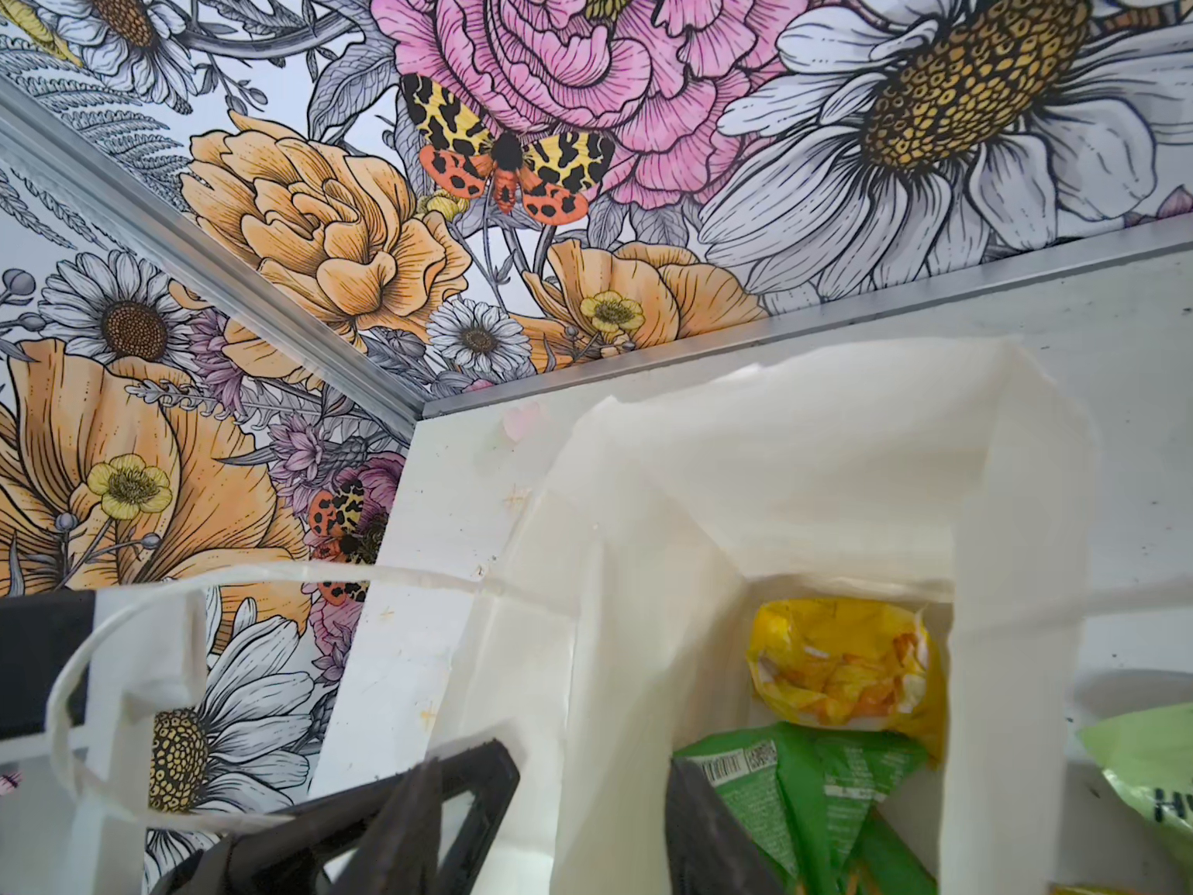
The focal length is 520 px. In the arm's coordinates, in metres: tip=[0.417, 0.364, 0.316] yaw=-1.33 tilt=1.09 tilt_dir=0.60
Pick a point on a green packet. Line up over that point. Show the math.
Green packet: pixel (822, 806)
Where the gripper would land: (798, 799)
Error right in the picture ≈ 0.009 m
Error up in the picture ≈ -0.003 m
Picture right, in the arm's axes = (cos(yaw), sin(yaw)) = (cos(-1.33), sin(-1.33)) = (0.238, -0.971)
Picture up, in the arm's axes = (-sin(yaw), cos(yaw)) = (0.971, 0.238)
Move = error right × picture right + error up × picture up = 0.009 × (0.238, -0.971) + (-0.003) × (0.971, 0.238) = (-0.001, -0.009) m
New position = tip + move = (0.417, 0.364) + (-0.001, -0.009) = (0.416, 0.355) m
Length of the move = √((-0.001)² + (-0.009)²) = 0.009 m
Lined up before moving (within 0.02 m)? 0.009 < 0.02, so yes
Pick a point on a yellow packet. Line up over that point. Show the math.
Yellow packet: pixel (836, 661)
Where the gripper would land: (798, 799)
Error right in the picture ≈ 0.032 m
Error up in the picture ≈ 0.058 m
Picture right, in the arm's axes = (cos(yaw), sin(yaw)) = (cos(-1.33), sin(-1.33)) = (0.238, -0.971)
Picture up, in the arm's axes = (-sin(yaw), cos(yaw)) = (0.971, 0.238)
Move = error right × picture right + error up × picture up = 0.032 × (0.238, -0.971) + 0.058 × (0.971, 0.238) = (0.064, -0.017) m
New position = tip + move = (0.417, 0.364) + (0.064, -0.017) = (0.481, 0.347) m
Length of the move = √(0.064² + (-0.017)²) = 0.066 m
Lined up before moving (within 0.02 m)? 0.066 ≥ 0.02, so no
